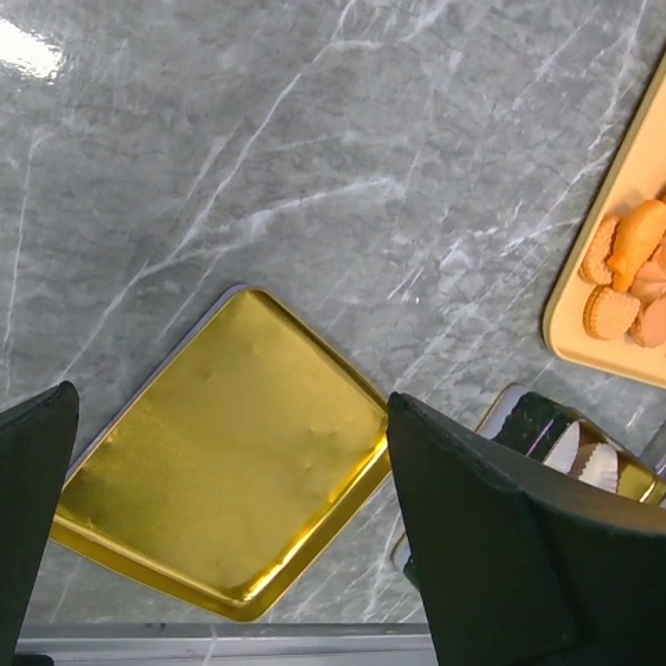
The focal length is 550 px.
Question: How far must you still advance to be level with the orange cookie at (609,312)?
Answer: 18.7 centimetres

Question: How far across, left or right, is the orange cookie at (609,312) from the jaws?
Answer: 26.6 centimetres to the right

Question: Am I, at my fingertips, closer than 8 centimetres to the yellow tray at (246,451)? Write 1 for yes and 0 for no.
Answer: 0

